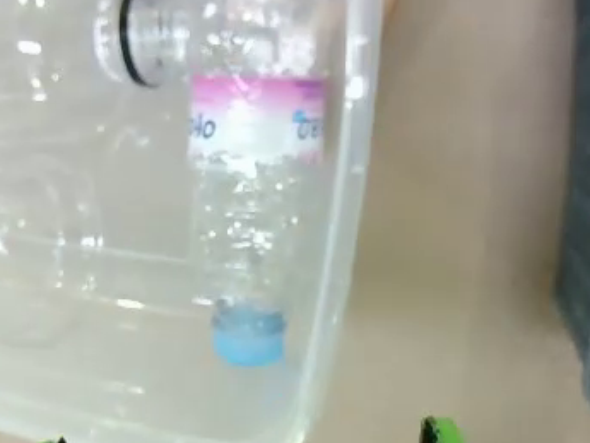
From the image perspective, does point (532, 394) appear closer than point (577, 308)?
No

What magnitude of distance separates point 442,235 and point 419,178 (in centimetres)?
3.9

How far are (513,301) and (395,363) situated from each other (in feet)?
0.302

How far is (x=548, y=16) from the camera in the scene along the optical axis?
36.1 cm

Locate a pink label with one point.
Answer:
(257,117)

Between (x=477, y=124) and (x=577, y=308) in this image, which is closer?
(x=577, y=308)

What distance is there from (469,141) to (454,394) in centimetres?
17.4

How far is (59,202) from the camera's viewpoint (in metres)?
0.386

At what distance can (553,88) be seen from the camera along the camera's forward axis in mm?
370

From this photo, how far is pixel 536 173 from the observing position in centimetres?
38.1

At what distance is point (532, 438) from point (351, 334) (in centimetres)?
15.8

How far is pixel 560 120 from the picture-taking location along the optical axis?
1.223 feet

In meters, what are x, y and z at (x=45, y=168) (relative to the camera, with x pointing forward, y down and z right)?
(0.381, -0.037, -0.161)

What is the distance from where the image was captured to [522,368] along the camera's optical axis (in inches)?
16.00

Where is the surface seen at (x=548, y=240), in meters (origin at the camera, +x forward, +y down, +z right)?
(0.388, 0.009, 0.167)

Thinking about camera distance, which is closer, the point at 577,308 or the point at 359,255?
the point at 577,308

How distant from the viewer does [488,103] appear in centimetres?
37.9

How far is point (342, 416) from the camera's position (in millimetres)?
433
